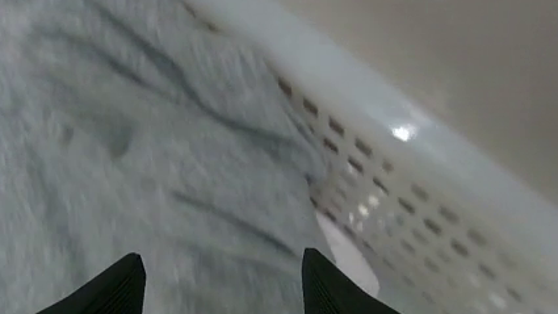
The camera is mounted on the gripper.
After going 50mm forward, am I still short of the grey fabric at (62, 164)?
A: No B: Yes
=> B: Yes
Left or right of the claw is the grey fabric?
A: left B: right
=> A: left
